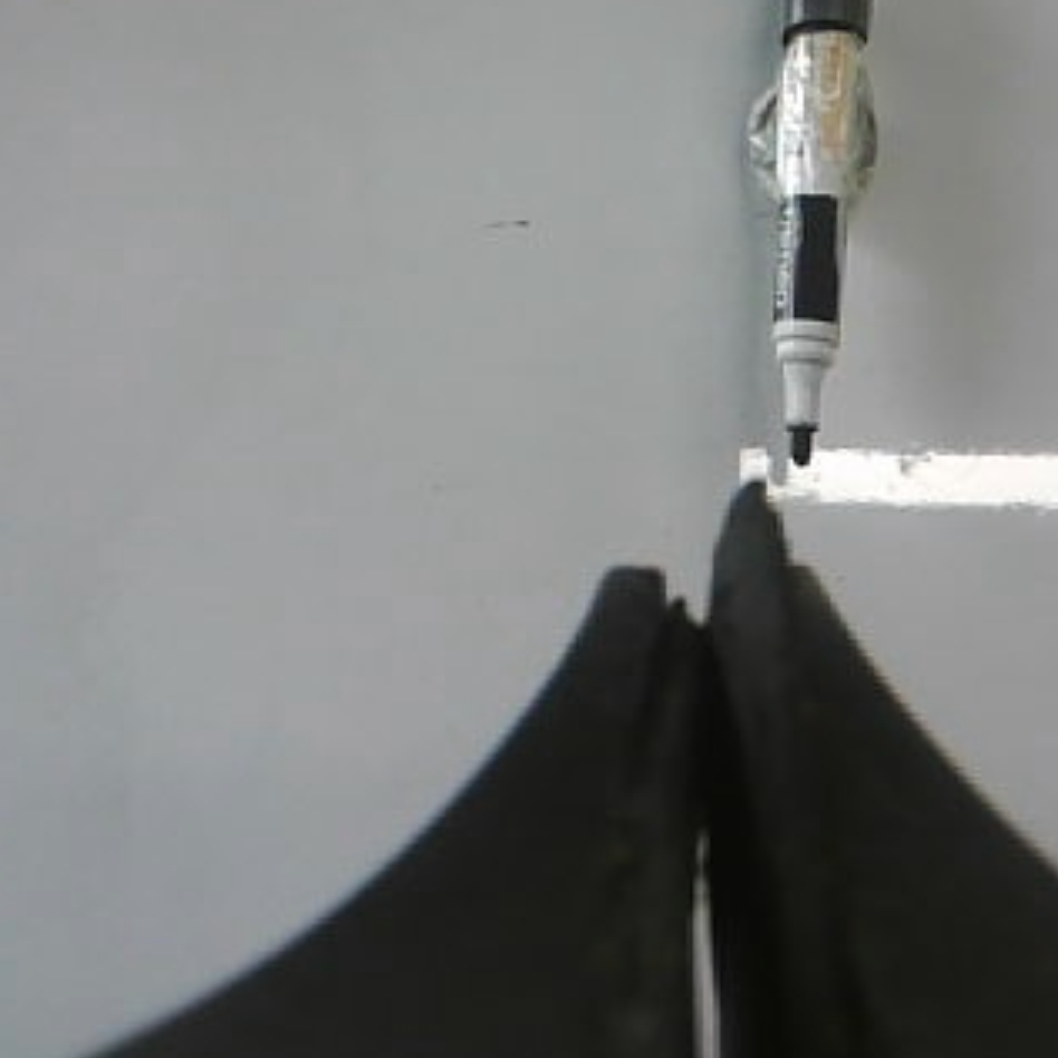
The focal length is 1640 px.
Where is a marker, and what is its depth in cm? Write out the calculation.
Location: (815, 148)
Opposite edges: (751, 167), (872, 167)
Size in pixels = 872 - 751 = 121 px
Physical size ≈ 2.8 cm
Distance from the camera = focal length × physical size / size in pixels = 1640 × 2.8 / 121 = 38.0 cm
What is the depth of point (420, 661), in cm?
35.8
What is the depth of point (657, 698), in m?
0.102
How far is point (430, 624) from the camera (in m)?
0.360
